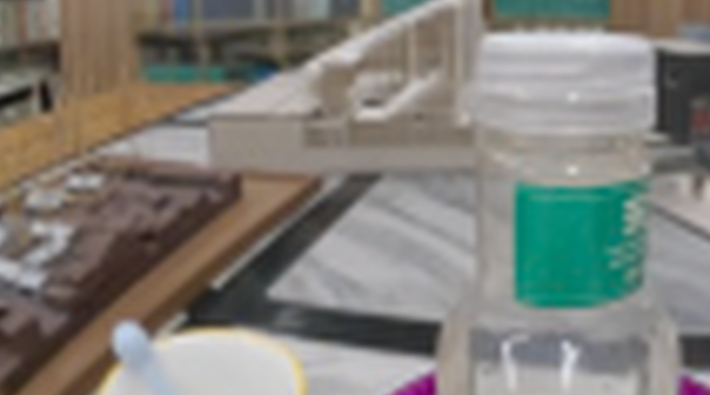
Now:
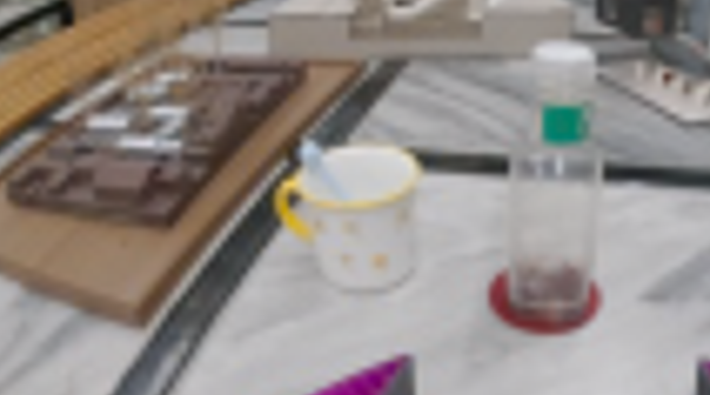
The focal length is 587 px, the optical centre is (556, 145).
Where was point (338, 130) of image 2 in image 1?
[270, 268]
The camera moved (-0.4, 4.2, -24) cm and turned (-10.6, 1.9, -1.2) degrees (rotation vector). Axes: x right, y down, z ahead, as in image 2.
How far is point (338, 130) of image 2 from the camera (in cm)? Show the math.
In image 1: (270, 268)
Lens distortion: too large to triangulate
Depth ≈ 72.6 cm
